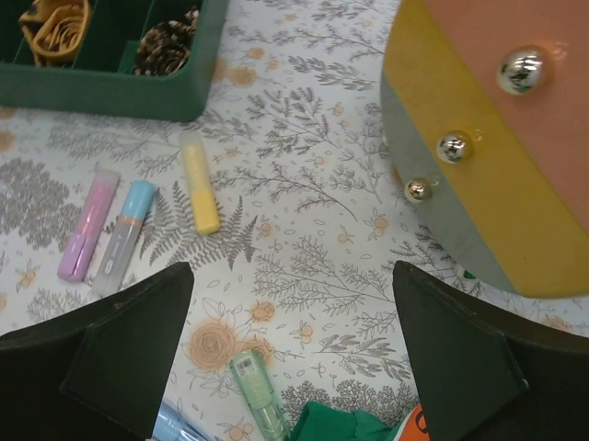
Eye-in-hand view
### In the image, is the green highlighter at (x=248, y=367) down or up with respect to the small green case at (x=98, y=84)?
down

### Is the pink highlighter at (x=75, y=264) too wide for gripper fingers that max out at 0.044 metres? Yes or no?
No.

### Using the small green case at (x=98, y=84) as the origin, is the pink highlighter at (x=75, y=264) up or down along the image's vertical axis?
down

